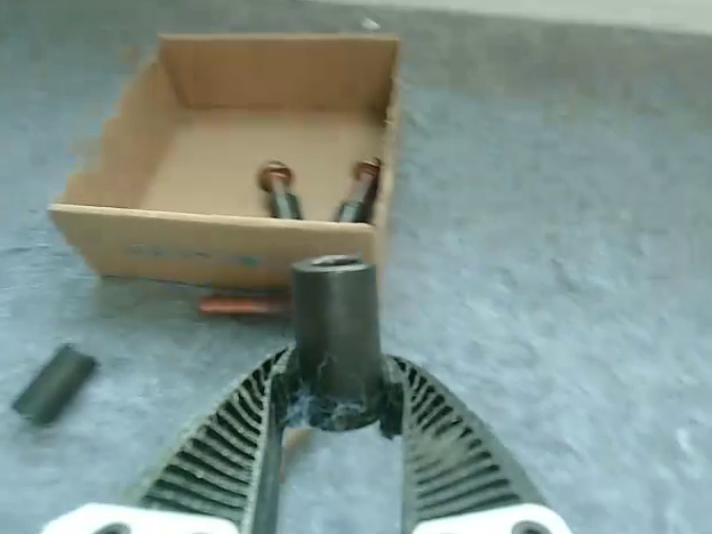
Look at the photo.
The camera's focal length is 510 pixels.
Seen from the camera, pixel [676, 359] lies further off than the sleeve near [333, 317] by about one hundred twenty-two millimetres.
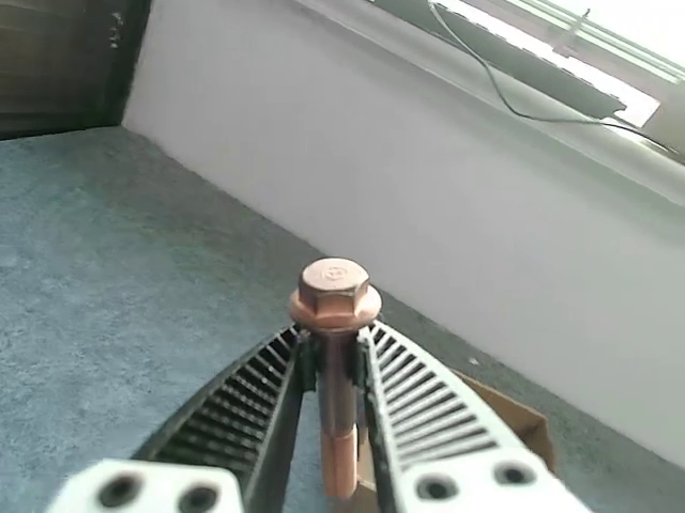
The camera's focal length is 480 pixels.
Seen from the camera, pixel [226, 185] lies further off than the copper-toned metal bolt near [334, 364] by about four hundred ninety-two millimetres.
